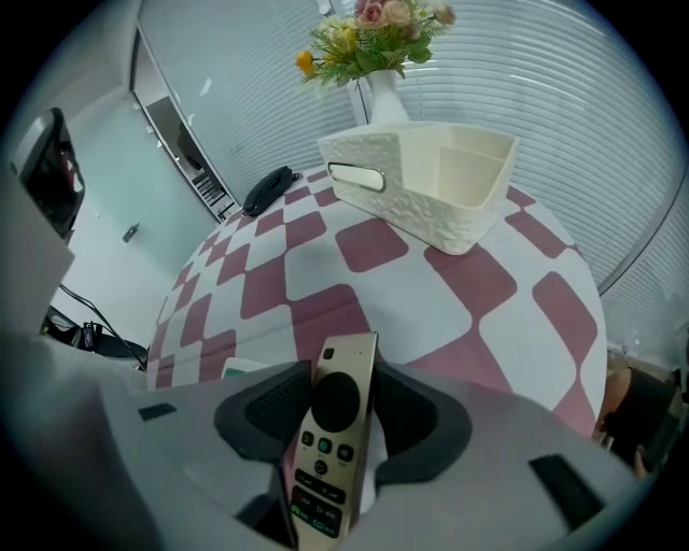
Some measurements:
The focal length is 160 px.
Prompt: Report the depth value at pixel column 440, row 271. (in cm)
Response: It's 13.6 centimetres away.

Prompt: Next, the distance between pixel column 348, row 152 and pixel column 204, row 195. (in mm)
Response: Around 2363 millimetres, point to point.

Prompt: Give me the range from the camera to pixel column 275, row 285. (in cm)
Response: Depth: 18.2 centimetres.

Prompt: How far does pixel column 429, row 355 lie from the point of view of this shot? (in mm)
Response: It's 100 millimetres away.

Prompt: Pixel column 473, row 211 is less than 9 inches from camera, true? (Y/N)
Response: Y

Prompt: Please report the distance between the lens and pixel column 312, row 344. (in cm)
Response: Close to 12.8 centimetres.

